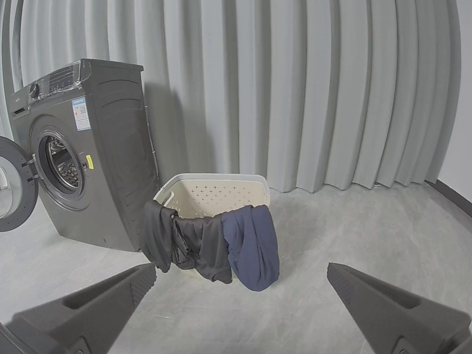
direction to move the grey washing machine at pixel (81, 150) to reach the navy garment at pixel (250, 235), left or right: right
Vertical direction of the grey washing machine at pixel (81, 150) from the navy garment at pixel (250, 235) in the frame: up
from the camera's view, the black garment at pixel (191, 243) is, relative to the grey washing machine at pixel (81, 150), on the right.
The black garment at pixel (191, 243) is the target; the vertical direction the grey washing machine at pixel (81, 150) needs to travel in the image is down.
